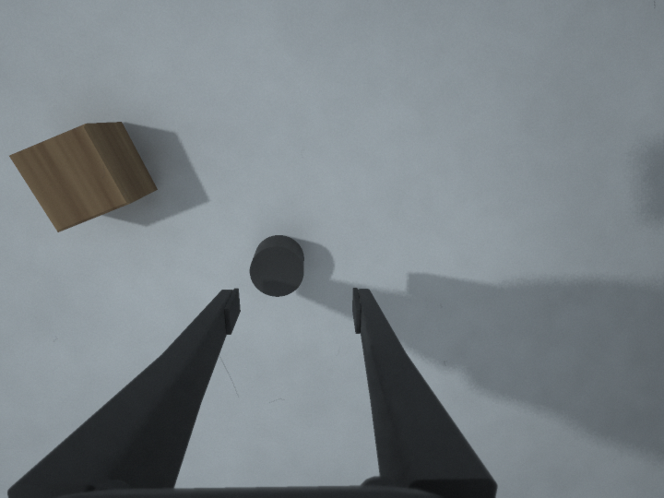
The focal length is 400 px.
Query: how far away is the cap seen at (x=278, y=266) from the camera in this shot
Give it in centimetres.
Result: 16.0cm, roughly.
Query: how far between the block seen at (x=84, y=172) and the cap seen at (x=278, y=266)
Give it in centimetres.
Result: About 7.3cm, straight-line.
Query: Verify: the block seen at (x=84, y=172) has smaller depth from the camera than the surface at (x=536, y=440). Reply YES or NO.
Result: YES
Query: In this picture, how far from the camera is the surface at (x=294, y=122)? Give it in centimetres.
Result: Around 15.9cm.
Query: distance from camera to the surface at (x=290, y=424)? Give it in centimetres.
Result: Its depth is about 20.5cm.
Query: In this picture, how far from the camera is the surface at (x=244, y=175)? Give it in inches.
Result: Looks like 6.5in.
